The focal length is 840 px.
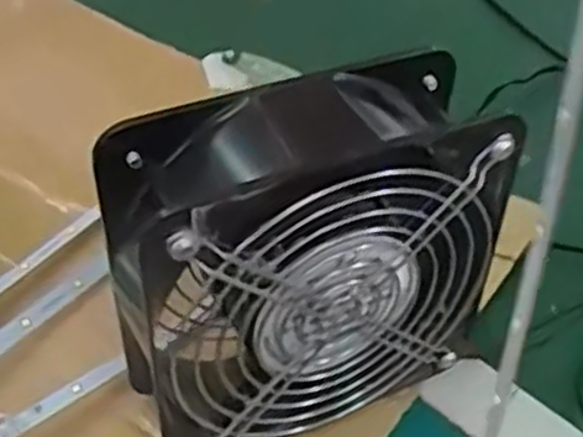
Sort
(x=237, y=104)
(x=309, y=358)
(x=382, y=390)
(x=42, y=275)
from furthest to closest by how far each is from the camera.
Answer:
1. (x=42, y=275)
2. (x=382, y=390)
3. (x=309, y=358)
4. (x=237, y=104)

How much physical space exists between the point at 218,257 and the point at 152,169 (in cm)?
4.7

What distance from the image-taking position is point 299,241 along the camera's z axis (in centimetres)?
28.3

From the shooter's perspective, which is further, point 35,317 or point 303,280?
point 35,317

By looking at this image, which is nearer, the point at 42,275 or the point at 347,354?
the point at 347,354

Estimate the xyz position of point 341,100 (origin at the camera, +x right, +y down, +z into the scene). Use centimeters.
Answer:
(1.9, -4.4, 31.7)

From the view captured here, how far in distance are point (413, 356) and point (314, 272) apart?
0.091 meters

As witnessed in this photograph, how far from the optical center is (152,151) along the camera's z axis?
294mm

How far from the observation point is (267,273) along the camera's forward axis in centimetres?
28.6

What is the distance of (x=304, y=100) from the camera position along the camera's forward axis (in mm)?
311

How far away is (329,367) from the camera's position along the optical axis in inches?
13.48

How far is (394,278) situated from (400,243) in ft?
0.064

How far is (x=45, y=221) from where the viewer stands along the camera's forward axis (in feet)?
1.568

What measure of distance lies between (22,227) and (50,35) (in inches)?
8.16

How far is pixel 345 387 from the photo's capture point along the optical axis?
0.359 m

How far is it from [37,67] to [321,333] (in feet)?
1.275

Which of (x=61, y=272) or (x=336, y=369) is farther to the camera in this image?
(x=61, y=272)

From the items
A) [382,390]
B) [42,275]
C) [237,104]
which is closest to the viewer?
[237,104]

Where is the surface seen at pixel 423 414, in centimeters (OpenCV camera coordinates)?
(6.1, 9.0, 38.7)

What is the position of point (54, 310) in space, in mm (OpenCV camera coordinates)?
(-115, 45, 413)

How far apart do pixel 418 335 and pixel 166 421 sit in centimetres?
11.1

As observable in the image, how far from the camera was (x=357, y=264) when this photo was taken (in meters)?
0.309

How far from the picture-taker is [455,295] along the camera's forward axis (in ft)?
1.158
